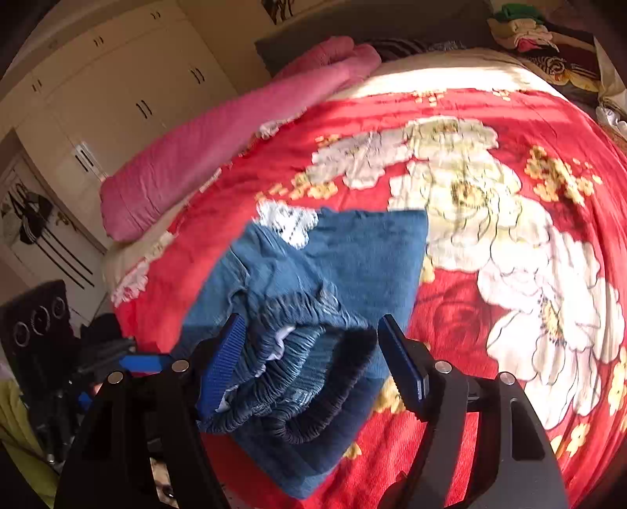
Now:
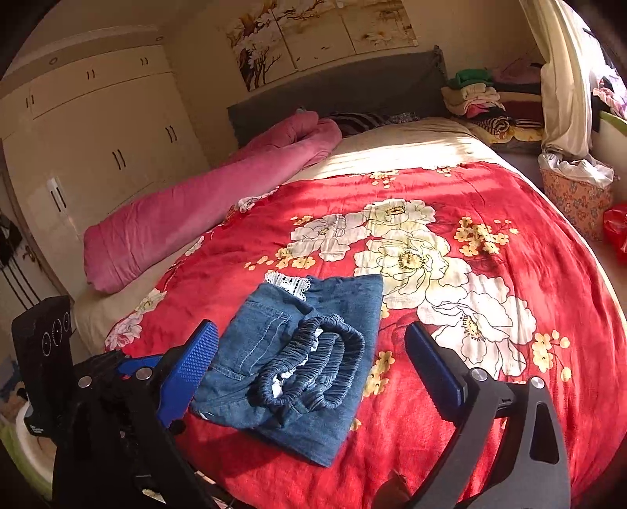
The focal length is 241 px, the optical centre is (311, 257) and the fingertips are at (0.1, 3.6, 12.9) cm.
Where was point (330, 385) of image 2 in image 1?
[308, 403]
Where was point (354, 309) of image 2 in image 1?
[380, 261]
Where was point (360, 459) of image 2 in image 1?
[349, 497]
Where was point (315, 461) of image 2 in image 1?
[285, 493]
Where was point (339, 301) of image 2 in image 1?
[357, 247]
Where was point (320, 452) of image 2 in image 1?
[293, 483]
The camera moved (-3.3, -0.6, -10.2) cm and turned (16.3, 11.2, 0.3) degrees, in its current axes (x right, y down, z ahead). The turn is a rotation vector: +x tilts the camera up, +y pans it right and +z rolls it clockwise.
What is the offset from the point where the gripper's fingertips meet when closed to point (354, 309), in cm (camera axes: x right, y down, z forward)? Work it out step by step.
Match in image 1: (380, 261)
Lens distortion: small
Without the rotation = (380, 261) rotated by (-16.3, -11.2, -0.3) degrees = (333, 330)
Parallax in x = 333 - 354 = -21 px
Pixels from centre = 333 - 311 = 22 px
Depth = (focal length * move right - pixels from centre * move ahead) / parallax = (241 * (-3.3) - 22 * (-10.2)) / (-21) = (-795.3 - (-224.4)) / (-21) = -570.9 / (-21) = 27.2 cm
Right of the camera ≈ 5.0 cm
Down from the camera ≈ 6.0 cm
Offset = (right, down, depth) - fingertips = (5.0, 6.0, 27.2) - (0.1, 3.6, 12.9) = (4.9, 2.4, 14.3) cm
Between the fingers? no
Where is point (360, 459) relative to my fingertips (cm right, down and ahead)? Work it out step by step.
Match in image 1: (349, 497)
Lens distortion: too large to triangulate
Estimated depth ≈ 15.0 cm
Right of the camera ≈ 4.2 cm
Down from the camera ≈ 17.4 cm
Offset = (right, down, depth) - fingertips = (4.2, 17.4, 15.0) - (0.1, 3.6, 12.9) = (4.1, 13.8, 2.1) cm
Between the fingers? no
